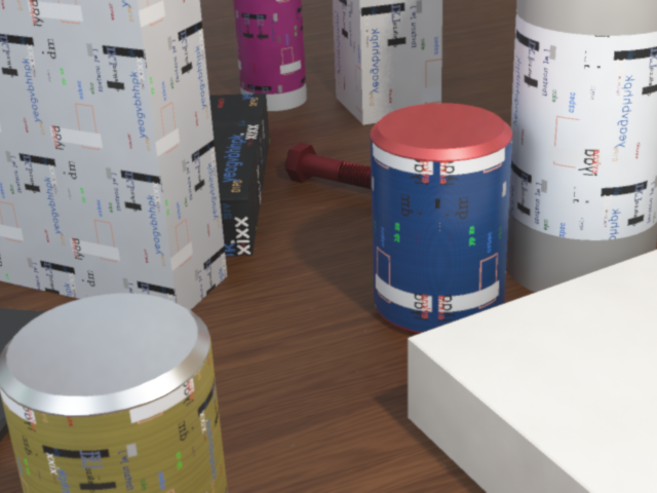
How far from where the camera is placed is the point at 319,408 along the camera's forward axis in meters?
0.503

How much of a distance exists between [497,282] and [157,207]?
0.187 m

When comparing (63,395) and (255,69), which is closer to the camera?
(63,395)

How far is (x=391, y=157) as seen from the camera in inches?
20.19

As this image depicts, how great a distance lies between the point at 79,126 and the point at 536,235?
0.258 meters

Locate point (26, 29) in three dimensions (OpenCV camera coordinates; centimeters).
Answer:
(-15.6, -11.2, 53.1)

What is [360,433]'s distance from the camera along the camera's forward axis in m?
0.484

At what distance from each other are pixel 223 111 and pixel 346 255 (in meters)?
0.185

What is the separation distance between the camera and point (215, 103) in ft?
2.557

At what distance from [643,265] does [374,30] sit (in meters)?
0.358

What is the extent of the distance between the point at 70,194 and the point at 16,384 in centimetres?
24.4

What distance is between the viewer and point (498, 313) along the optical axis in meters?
0.484

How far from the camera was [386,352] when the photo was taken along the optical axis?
1.781 feet

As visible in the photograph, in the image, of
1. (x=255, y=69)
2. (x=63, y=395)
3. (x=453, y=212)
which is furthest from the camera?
(x=255, y=69)

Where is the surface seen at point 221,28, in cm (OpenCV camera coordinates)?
(-11.6, -23.6, 110.7)

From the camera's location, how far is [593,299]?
0.492 meters

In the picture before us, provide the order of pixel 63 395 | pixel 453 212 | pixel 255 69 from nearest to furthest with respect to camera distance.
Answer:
pixel 63 395
pixel 453 212
pixel 255 69

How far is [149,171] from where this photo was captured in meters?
0.538

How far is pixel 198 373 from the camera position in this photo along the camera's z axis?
0.351 m

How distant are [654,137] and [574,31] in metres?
0.077

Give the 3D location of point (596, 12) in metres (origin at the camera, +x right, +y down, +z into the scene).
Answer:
(0.133, -0.116, 0.503)
